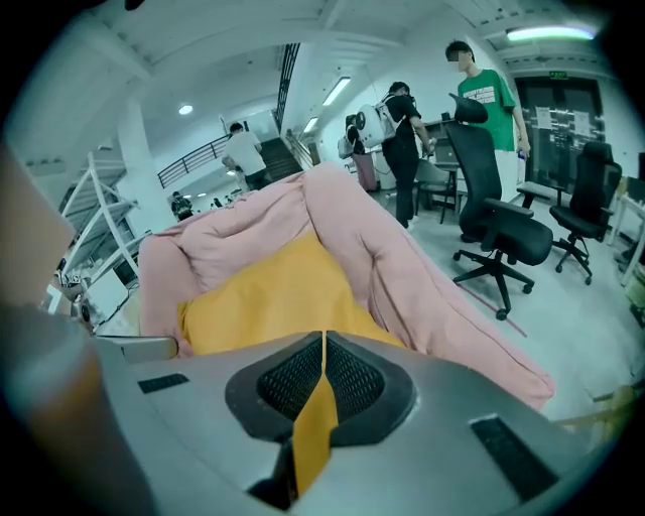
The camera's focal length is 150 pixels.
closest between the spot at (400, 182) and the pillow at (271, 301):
the pillow at (271, 301)
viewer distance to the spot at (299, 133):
414 cm
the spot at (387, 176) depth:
239 cm
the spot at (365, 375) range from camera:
6 cm
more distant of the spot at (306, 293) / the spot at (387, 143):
the spot at (387, 143)
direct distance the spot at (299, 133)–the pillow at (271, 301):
572 cm
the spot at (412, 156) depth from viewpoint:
111 cm
